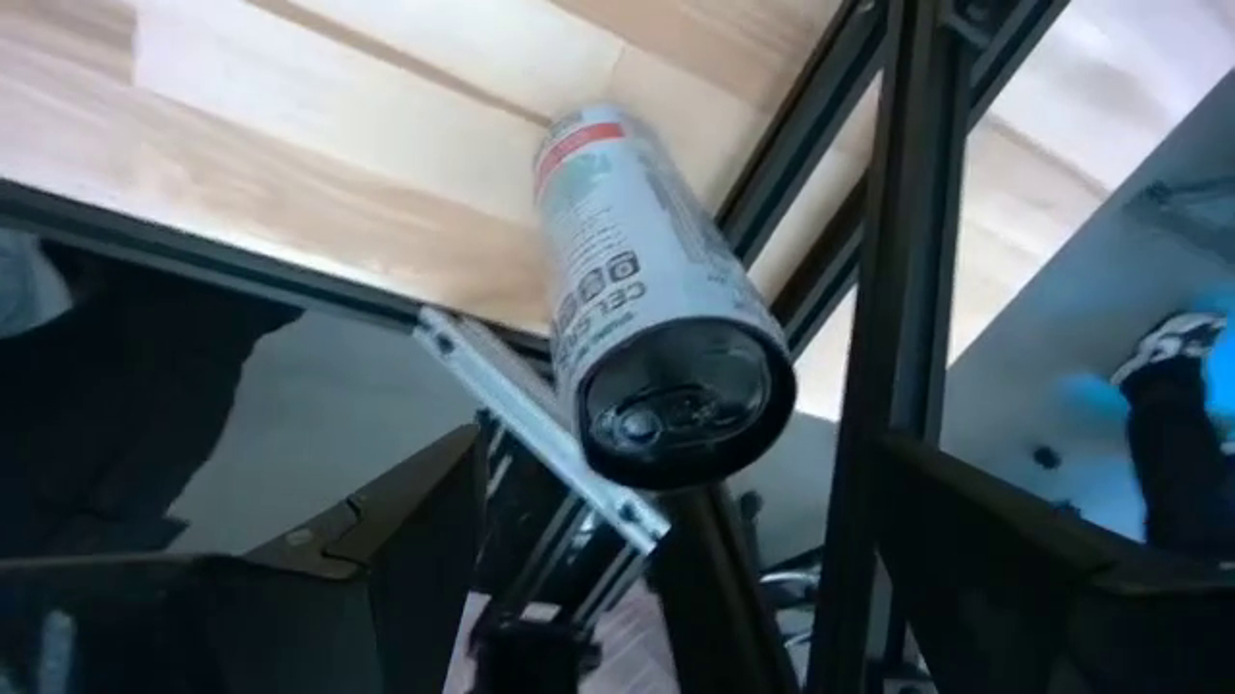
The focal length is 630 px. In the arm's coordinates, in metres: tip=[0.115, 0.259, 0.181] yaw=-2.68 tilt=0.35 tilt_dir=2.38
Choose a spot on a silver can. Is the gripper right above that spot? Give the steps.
Silver can: at (647, 311)
Spot straight below the gripper: (661, 359)
Offset right in the image ~ -0.003 m
Offset up in the image ~ 0.008 m
Image right, in the arm's axes = (cos(yaw), sin(yaw)) = (cos(-2.68), sin(-2.68)) = (-0.895, -0.445)
Image up, in the arm's axes = (-sin(yaw), cos(yaw)) = (0.445, -0.895)
Move = offset right * image right + offset up * image up = -0.003 * (-0.895, -0.445) + 0.008 * (0.445, -0.895) = (0.006, -0.006) m
New position = tip + move = (0.115, 0.259) + (0.006, -0.006) = (0.121, 0.253) m
Distance to move = sqrt(0.006**2 + (-0.006)**2) = 0.008 m
Lined up (within 0.02 m)? 0.008 < 0.02, so yes
